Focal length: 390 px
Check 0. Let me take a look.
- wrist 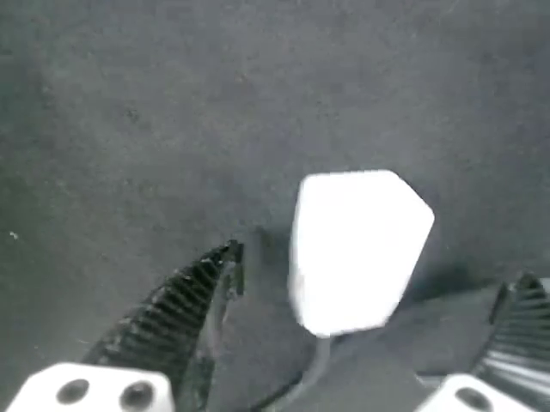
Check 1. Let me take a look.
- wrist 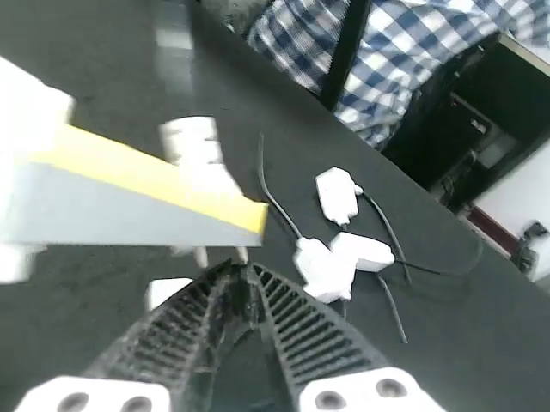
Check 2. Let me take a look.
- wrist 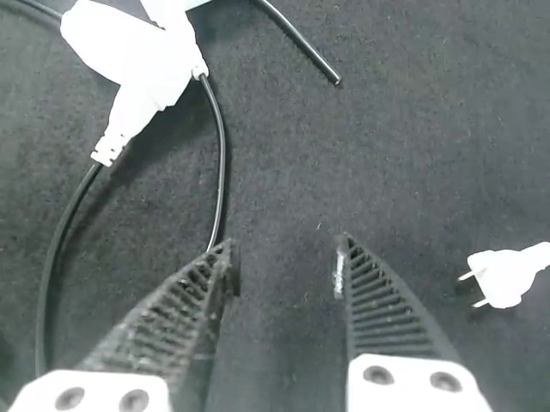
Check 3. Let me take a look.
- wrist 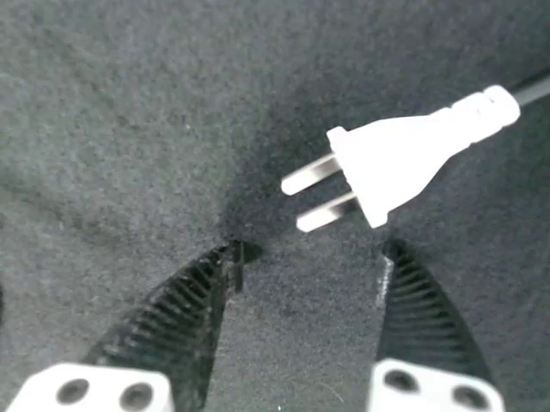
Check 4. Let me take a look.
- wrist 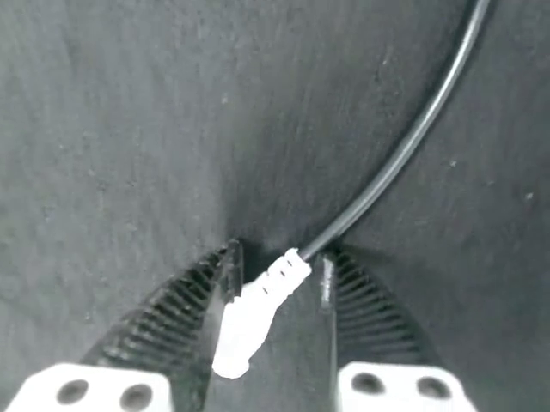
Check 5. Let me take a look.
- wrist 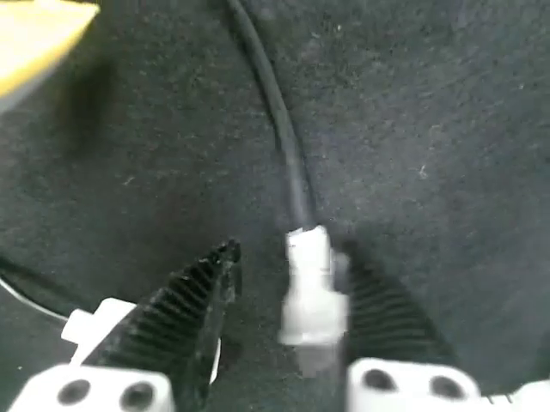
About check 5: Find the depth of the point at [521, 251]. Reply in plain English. Roughly 13.7 centimeters.
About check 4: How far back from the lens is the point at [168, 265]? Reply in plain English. Maybe 11.9 centimeters.
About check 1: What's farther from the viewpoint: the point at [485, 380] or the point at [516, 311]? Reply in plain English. The point at [516, 311] is deeper.
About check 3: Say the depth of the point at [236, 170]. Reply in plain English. I'd say 10.5 centimeters.
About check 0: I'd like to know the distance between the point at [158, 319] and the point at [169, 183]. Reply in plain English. 4.6 centimeters
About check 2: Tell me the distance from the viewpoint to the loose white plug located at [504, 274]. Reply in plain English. 15.5 centimeters, roughly.
